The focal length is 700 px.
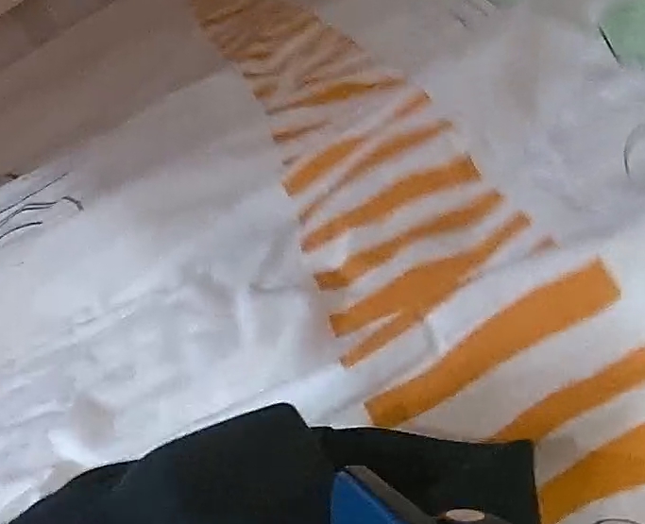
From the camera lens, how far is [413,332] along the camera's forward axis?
0.248 metres

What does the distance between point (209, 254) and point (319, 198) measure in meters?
0.068

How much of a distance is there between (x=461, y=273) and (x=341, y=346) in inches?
2.18

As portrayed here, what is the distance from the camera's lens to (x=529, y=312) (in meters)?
0.231

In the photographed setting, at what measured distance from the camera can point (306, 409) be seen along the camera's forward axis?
25.3 centimetres

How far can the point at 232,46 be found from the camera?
69.1cm

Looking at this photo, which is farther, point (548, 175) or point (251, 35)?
point (251, 35)

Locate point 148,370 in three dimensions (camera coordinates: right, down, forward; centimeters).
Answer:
(-8.1, 5.1, 32.0)

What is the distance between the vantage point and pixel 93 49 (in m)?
0.886

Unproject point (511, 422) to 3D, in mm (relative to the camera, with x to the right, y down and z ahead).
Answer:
(60, 48, 209)

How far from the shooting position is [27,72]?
2.915 feet

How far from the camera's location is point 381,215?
1.099 feet

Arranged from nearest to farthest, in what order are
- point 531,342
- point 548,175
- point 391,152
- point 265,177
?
1. point 531,342
2. point 548,175
3. point 391,152
4. point 265,177

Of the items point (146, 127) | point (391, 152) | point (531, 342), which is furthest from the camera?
point (146, 127)

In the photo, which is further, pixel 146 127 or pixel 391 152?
pixel 146 127

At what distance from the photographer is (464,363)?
234mm

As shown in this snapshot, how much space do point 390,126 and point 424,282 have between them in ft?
0.434

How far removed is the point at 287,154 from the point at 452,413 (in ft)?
0.808

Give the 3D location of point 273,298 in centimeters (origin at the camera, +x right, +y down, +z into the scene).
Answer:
(-2.3, 1.7, 32.2)

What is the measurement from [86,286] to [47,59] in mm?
607

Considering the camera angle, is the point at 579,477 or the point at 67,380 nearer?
the point at 579,477

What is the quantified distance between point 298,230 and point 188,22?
1.814 ft

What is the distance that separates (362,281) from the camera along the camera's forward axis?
30.6cm
